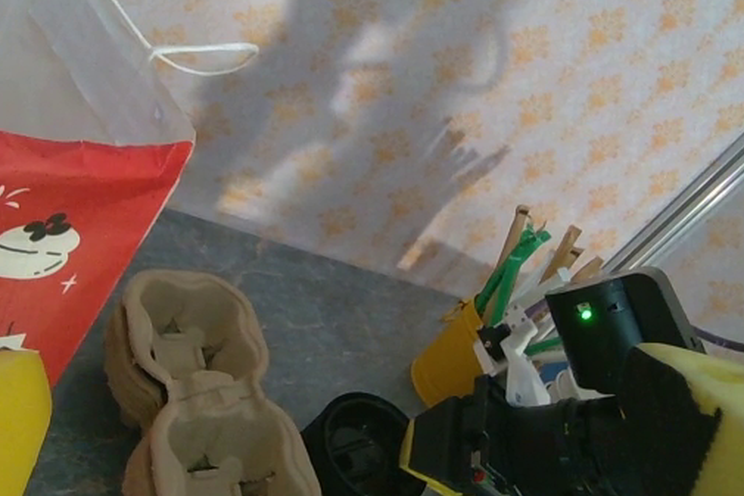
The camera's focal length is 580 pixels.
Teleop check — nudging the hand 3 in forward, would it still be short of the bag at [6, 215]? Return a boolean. True
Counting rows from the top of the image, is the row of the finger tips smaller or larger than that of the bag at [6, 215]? Larger
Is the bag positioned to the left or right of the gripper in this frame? left
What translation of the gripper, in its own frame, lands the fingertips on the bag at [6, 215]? 5.0 in to the left; 1.7 in down; 4.7 in forward
